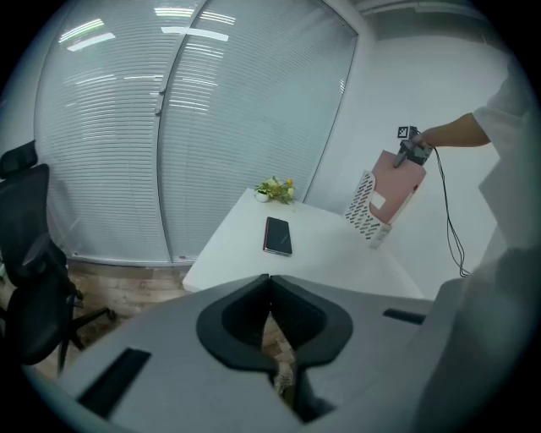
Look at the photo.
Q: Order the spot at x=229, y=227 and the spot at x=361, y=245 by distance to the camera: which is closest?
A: It looks like the spot at x=229, y=227 is nearer.
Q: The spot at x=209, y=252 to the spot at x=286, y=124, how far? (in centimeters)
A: Best guess: 83 cm.
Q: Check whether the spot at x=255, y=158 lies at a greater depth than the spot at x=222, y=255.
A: Yes
